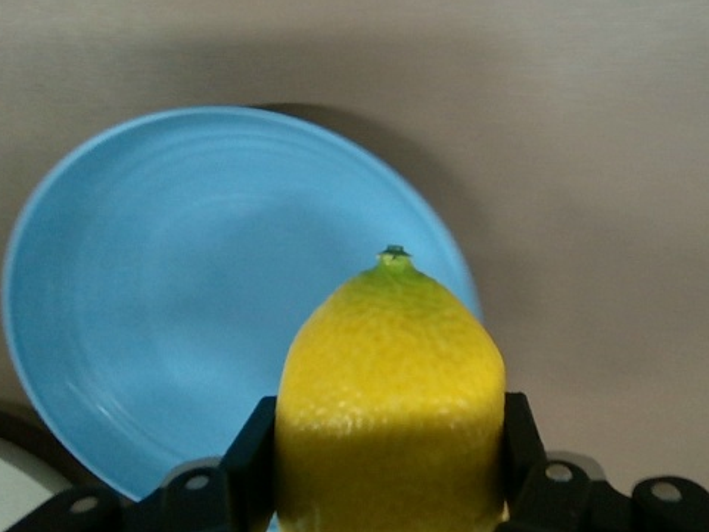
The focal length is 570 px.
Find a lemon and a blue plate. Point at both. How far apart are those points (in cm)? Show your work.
Lemon: at (386, 442), depth ≈ 11.9 cm
Blue plate: at (177, 249), depth ≈ 24.8 cm
Gap in the image plane ≈ 10.6 cm
Depth gap = 24.8 - 11.9 = 12.9 cm
Total distance = √(gap in the image plane² + depth gap²) = √(10.6² + 12.9²) = 16.7 cm
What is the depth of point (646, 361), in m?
0.261
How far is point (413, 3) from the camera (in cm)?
22.2
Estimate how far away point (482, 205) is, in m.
0.243
